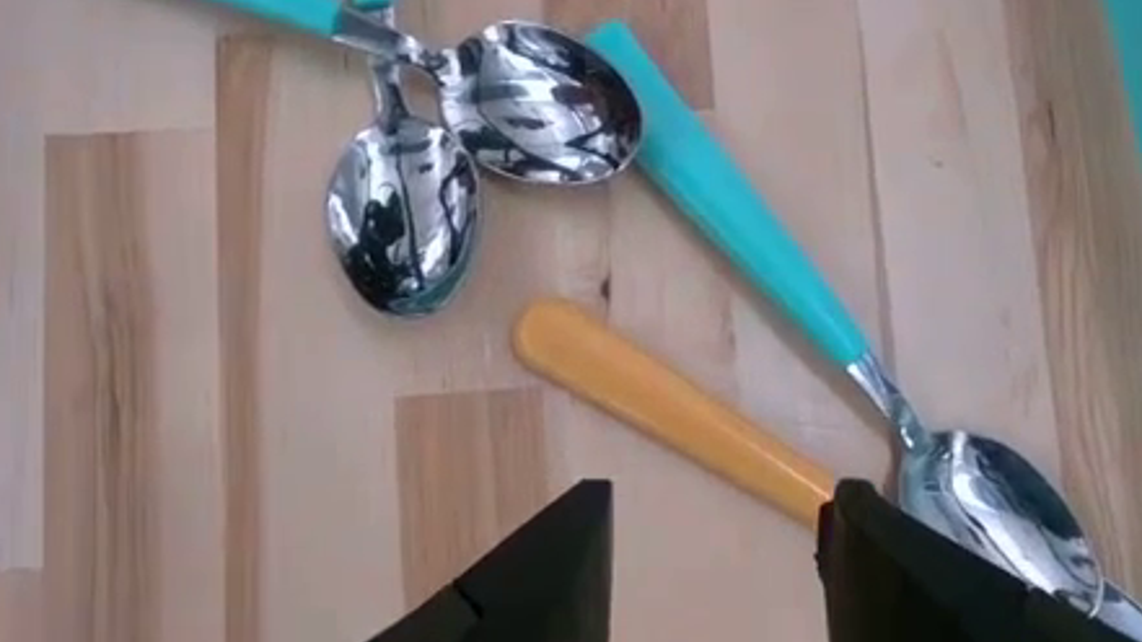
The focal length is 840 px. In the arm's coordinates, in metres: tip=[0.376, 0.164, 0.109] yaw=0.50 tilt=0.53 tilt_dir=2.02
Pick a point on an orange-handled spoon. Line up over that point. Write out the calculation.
Orange-handled spoon: at (666, 423)
Where the gripper would land: (666, 517)
Error right in the picture ≈ 0.000 m
Error up in the picture ≈ 0.024 m
Picture right, in the arm's axes = (cos(yaw), sin(yaw)) = (cos(0.50), sin(0.50)) = (0.878, 0.479)
Picture up, in the arm's axes = (-sin(yaw), cos(yaw)) = (-0.479, 0.878)
Move = error right × picture right + error up × picture up = 0.000 × (0.878, 0.479) + 0.024 × (-0.479, 0.878) = (-0.011, 0.021) m
Target = tip + move = (0.376, 0.164) + (-0.011, 0.021) = (0.365, 0.185) m
Distance to move = √((-0.011)² + 0.021²) = 0.024 m
Lined up already (within 0.02 m)? 0.024 ≥ 0.02, so no
